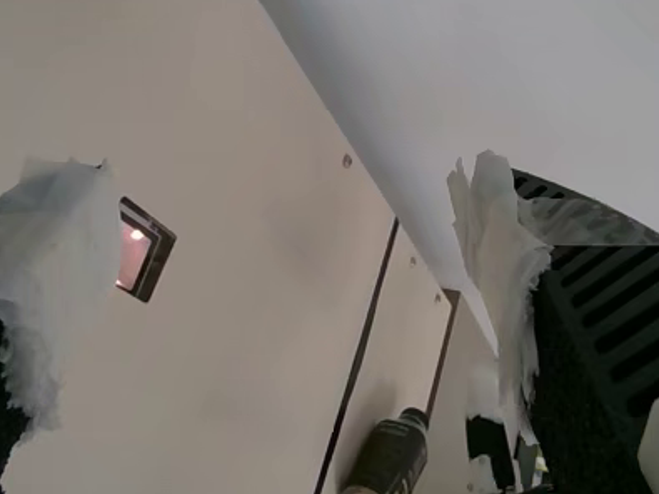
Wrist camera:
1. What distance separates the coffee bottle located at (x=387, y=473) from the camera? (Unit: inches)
30.7in
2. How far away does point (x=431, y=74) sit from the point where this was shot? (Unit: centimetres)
59.6cm
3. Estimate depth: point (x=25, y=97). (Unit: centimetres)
34.5cm
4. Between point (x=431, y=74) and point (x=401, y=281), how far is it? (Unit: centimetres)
34.4cm
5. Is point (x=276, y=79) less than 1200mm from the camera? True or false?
True
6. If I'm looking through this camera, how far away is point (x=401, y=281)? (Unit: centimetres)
87.2cm
